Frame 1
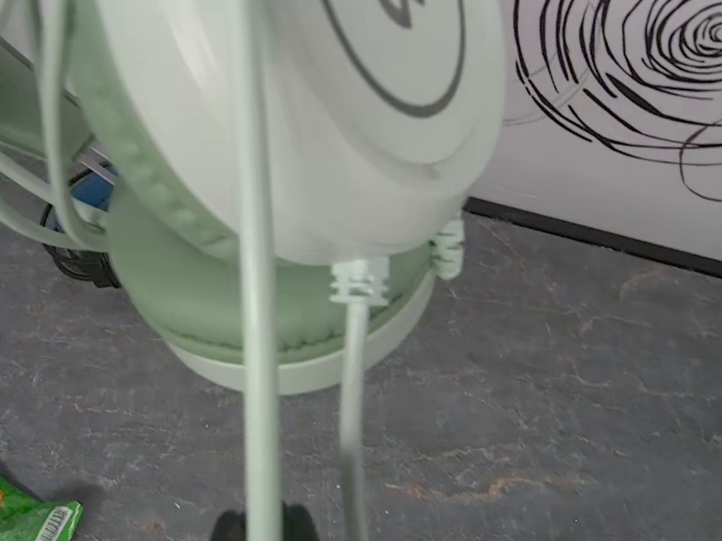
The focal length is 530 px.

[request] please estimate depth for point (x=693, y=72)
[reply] 55.1 cm.
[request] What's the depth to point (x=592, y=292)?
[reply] 65.6 cm.
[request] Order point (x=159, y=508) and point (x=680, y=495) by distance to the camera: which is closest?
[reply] Point (x=159, y=508).
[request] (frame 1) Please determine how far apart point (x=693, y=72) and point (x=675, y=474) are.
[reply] 34.9 cm.
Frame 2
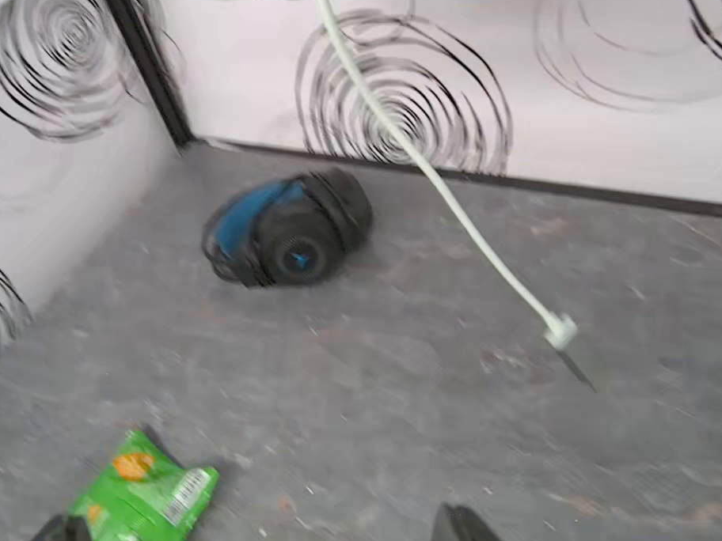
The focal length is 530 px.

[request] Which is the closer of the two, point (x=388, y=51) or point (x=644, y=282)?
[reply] Point (x=644, y=282).
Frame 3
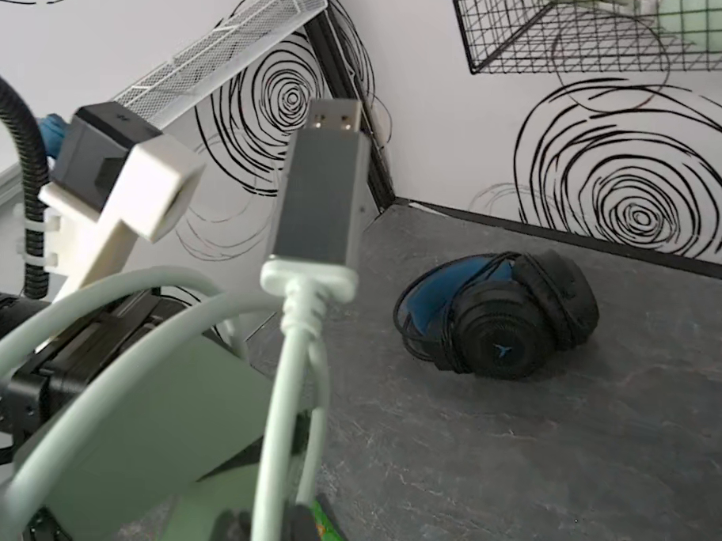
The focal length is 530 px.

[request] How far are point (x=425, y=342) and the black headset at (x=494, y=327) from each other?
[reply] 8.4 cm.
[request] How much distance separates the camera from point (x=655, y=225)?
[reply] 72.0 cm.
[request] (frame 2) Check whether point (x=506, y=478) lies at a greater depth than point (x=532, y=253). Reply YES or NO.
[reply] NO.
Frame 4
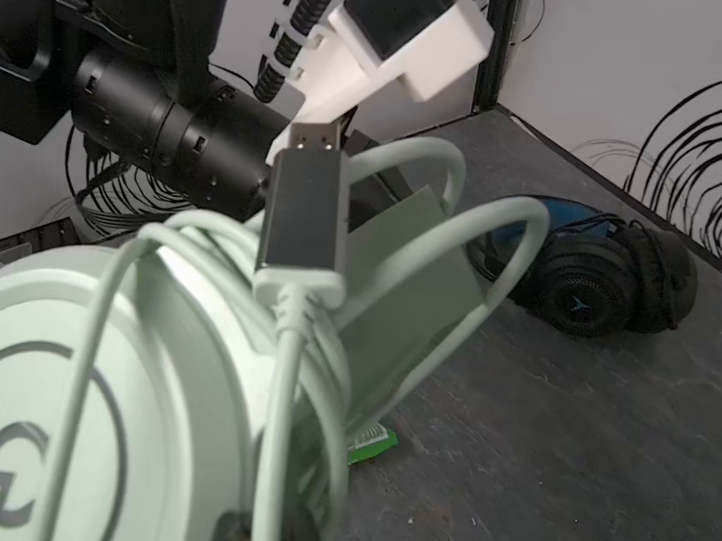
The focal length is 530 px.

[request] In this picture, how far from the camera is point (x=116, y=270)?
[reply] 11.3 cm.
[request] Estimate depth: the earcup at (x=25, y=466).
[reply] 10.9 cm.
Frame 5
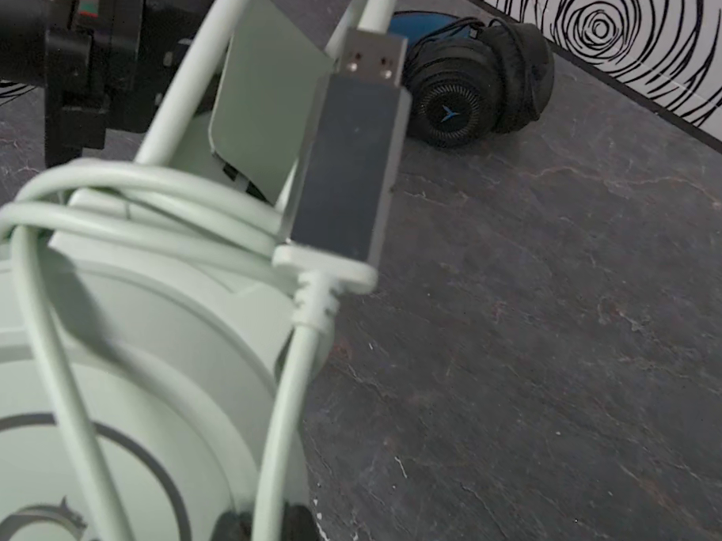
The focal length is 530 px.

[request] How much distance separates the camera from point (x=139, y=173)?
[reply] 9.0 cm.
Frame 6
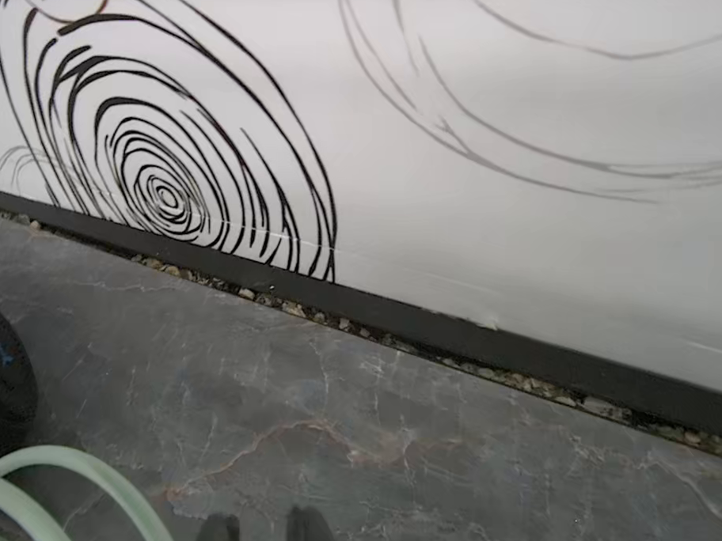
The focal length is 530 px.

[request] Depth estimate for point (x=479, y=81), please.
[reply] 23.5 cm.
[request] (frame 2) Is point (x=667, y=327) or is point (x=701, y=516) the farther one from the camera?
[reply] Point (x=667, y=327).
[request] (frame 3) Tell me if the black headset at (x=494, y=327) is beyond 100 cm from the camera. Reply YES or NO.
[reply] NO.
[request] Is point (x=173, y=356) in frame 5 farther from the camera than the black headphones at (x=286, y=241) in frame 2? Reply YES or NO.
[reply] NO.
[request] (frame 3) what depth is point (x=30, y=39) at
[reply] 59.9 cm.
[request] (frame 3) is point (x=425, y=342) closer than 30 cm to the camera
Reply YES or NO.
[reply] NO.
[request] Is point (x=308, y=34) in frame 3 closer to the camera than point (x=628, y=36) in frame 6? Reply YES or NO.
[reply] NO.
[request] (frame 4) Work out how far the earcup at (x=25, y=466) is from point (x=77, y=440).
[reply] 1.3 cm.
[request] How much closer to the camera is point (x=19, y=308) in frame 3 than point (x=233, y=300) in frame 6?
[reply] 12.8 cm.
